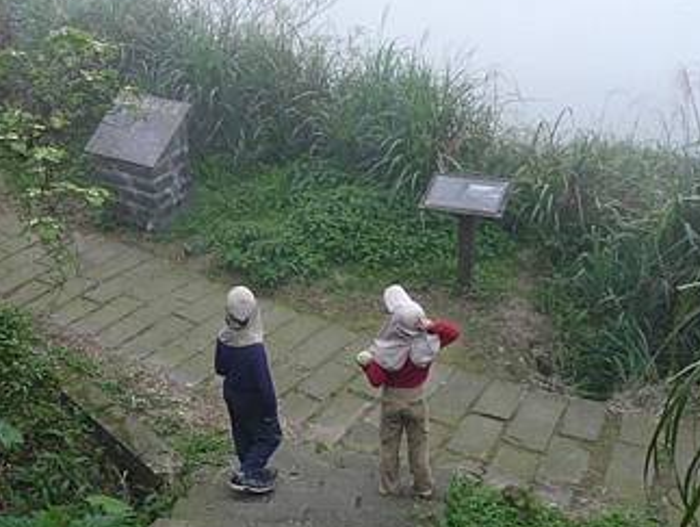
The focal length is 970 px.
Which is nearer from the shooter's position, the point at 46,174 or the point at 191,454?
the point at 46,174

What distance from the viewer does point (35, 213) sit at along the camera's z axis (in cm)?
365

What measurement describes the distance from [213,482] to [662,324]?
295 centimetres

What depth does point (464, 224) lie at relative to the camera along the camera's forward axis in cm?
563

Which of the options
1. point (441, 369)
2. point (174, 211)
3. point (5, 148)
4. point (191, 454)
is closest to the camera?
point (5, 148)

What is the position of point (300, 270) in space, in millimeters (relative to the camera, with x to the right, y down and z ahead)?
(-309, 40, 5929)

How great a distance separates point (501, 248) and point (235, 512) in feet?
10.2

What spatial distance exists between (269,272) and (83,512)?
100 inches

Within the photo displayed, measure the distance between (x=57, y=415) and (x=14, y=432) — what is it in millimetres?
803

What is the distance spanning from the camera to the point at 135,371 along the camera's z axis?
478cm

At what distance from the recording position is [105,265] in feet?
19.7

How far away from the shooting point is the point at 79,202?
263 inches

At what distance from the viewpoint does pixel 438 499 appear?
12.6 ft

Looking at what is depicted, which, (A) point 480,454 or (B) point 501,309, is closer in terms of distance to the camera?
(A) point 480,454

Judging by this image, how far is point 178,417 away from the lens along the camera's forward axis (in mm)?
4429

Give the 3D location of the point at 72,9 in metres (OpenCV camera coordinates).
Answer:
(-2.24, -2.05, 7.68)

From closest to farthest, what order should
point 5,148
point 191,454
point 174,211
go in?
point 5,148 → point 191,454 → point 174,211

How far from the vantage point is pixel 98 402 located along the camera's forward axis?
429 cm

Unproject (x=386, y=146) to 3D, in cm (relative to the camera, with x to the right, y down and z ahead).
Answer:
(24, -80, 665)

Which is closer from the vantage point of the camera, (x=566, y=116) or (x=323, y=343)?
(x=323, y=343)

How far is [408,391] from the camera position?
3738 mm

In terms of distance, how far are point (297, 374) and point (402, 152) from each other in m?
2.17

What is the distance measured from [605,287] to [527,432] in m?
1.41
